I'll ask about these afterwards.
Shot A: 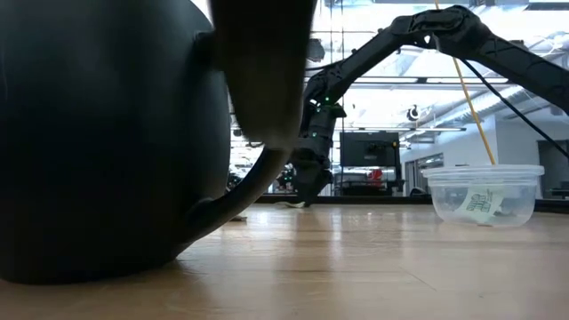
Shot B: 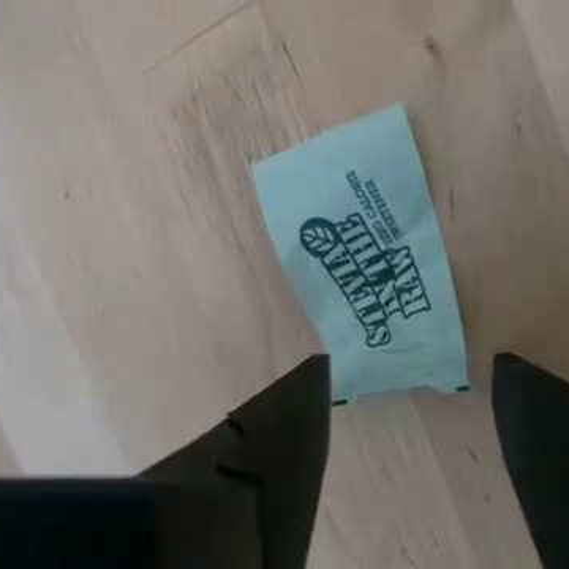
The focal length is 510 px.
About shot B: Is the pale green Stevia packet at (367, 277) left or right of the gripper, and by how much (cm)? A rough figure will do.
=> Left: 1 cm.
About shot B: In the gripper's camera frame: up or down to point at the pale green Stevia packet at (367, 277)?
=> Up.
